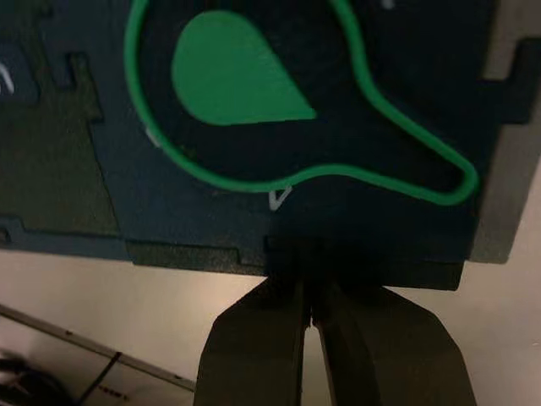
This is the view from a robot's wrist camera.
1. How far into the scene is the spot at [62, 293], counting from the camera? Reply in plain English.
The spot at [62, 293] sits 27.7 cm from the camera.
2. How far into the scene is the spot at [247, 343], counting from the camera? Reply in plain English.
The spot at [247, 343] sits 7.3 cm from the camera.
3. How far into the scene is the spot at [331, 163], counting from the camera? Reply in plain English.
The spot at [331, 163] sits 8.8 cm from the camera.
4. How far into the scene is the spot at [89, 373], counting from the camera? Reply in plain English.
The spot at [89, 373] sits 46.8 cm from the camera.
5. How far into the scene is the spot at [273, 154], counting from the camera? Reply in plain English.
The spot at [273, 154] sits 9.0 cm from the camera.
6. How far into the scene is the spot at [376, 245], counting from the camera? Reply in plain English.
The spot at [376, 245] sits 9.8 cm from the camera.
